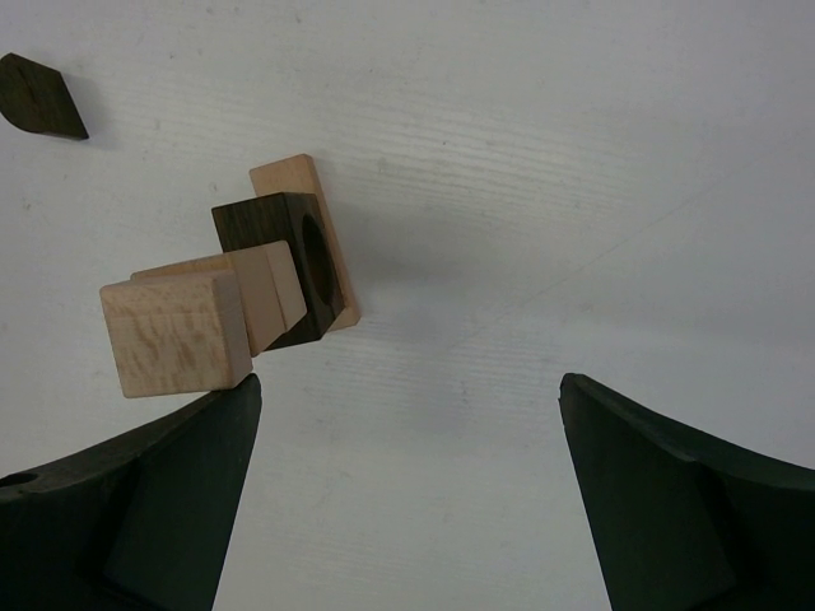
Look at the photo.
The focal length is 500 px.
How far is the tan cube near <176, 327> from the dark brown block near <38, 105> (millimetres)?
Best guess: 183 millimetres.
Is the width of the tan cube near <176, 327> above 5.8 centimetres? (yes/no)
No
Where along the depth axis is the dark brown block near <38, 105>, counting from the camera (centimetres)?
Roughly 22.6 centimetres.
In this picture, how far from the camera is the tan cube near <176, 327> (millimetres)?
I'd estimate 121 millimetres.
